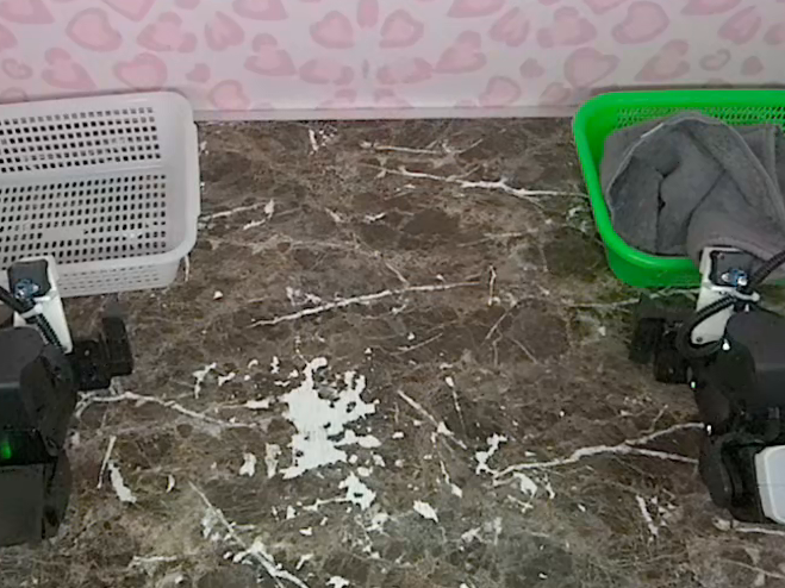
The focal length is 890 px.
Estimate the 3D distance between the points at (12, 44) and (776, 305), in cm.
100.1
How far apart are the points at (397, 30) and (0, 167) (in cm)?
54.0
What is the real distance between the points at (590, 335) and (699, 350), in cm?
19.4
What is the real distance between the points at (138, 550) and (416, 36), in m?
0.699
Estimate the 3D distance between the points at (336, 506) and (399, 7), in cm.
60.9
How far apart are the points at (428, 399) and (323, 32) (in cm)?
49.0
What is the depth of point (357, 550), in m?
0.860
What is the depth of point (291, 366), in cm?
98.9
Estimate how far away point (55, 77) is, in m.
1.224
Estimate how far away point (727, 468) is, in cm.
71.8
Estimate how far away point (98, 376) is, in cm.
85.3
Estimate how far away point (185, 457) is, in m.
0.922
